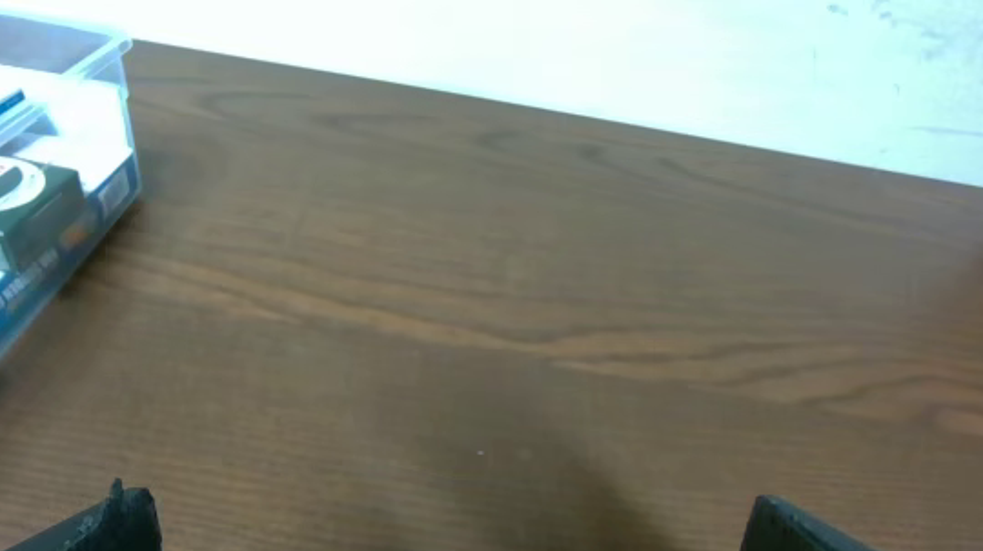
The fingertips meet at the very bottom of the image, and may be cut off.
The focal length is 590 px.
sideways and vertical correction to aim the gripper at the container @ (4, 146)?
Answer: Left by 249 millimeters; up by 27 millimeters.
Please tell me how far I should go up or down in the end effector's frame to center on the green Zam-Buk box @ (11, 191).
Answer: Up by 12 millimeters.
Tell me which way, left or right, the TCP should go for the green Zam-Buk box.
Answer: Left.
